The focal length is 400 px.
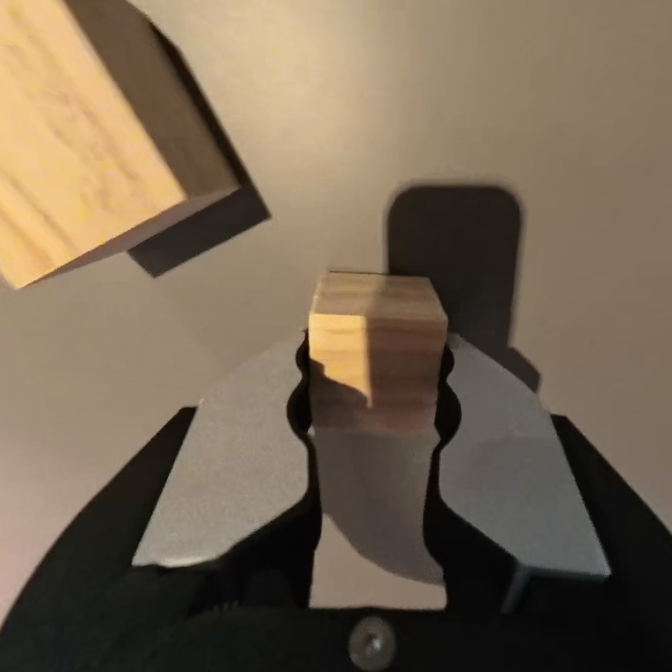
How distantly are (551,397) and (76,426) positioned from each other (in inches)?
8.33

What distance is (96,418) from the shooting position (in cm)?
18.5

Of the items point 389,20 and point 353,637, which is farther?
point 389,20

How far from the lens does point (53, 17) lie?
0.290 ft

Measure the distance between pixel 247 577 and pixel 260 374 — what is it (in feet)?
0.165

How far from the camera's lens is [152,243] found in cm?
15.5

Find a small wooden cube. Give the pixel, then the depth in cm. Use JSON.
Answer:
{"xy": [377, 354], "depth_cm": 11.5}

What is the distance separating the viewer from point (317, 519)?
0.241ft

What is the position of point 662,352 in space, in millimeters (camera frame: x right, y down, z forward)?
(140, 7, 157)

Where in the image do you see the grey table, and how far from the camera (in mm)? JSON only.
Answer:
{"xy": [623, 96], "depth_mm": 126}

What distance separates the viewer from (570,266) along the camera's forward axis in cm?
14.7

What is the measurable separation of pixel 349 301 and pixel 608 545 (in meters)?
0.086

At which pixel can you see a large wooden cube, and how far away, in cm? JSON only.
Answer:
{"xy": [29, 96], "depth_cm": 9.4}

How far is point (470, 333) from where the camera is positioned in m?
0.160

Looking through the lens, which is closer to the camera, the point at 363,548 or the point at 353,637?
the point at 353,637

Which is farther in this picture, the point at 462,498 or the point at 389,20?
the point at 389,20

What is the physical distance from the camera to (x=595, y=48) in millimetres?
123

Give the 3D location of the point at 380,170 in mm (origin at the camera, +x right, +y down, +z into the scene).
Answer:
(16, -55, 140)

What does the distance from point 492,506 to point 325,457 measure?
0.421 feet

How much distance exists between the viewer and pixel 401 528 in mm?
202
